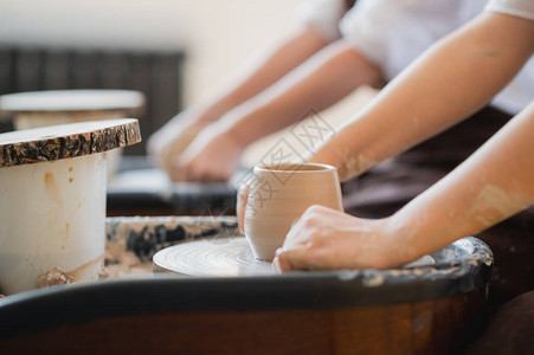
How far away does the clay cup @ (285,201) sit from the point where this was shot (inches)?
Along the camera's viewing axis, the clay cup @ (285,201) is 36.3 in out.

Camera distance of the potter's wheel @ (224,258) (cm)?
The potter's wheel @ (224,258) has a depth from the camera of 95.2 cm.

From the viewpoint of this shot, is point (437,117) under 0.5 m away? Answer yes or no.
No

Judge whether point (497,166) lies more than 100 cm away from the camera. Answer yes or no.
No

